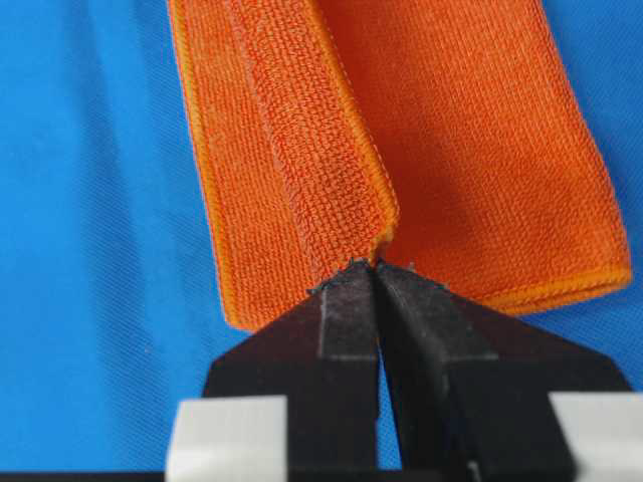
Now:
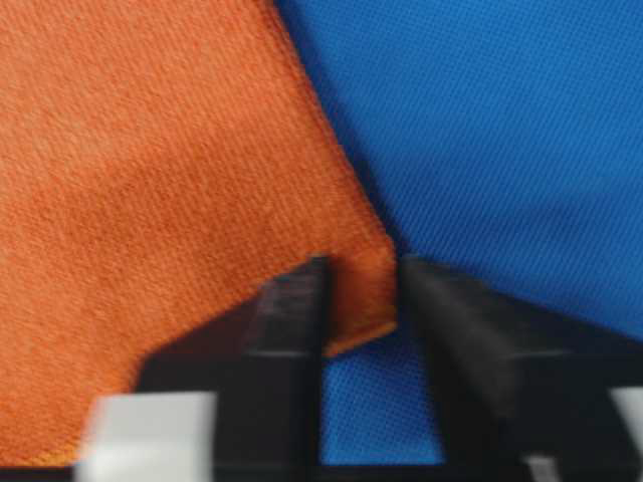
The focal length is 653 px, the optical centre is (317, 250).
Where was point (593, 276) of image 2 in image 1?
out of view
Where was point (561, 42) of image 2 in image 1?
out of view
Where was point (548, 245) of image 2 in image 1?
out of view
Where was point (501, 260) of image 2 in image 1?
out of view
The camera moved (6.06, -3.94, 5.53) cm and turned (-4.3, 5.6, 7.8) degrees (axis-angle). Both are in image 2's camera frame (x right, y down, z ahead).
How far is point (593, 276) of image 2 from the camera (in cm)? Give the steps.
In image 1: out of view, so can't triangulate
Estimated depth ≈ 17.2 cm
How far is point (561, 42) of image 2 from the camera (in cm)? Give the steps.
In image 1: out of view, so can't triangulate
Estimated depth ≈ 17.6 cm
